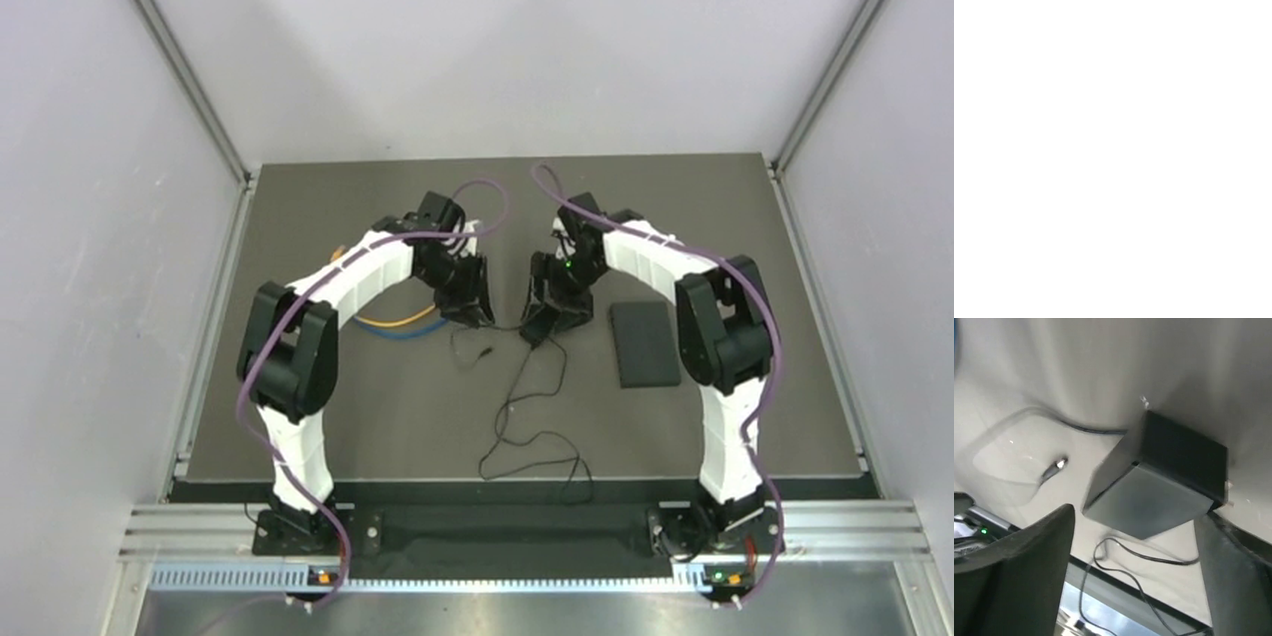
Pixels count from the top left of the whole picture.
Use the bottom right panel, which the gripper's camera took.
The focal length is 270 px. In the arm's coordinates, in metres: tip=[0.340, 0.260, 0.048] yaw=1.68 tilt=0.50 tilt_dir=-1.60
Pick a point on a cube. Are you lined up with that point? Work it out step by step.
Cube: at (1158, 477)
Going straight down, the gripper lands at: (1133, 508)
Error right in the picture ≈ 0.016 m
Error up in the picture ≈ 0.042 m
Picture right, in the arm's axes = (cos(yaw), sin(yaw)) = (cos(1.68), sin(1.68)) = (-0.109, 0.994)
Picture up, in the arm's axes = (-sin(yaw), cos(yaw)) = (-0.994, -0.109)
Move = error right × picture right + error up × picture up = 0.016 × (-0.109, 0.994) + 0.042 × (-0.994, -0.109) = (-0.043, 0.011) m
Target = tip + move = (0.340, 0.260) + (-0.043, 0.011) = (0.297, 0.271) m
Distance to move = √((-0.043)² + 0.011²) = 0.044 m
Lined up (within 0.02 m)? 0.044 ≥ 0.02, so no
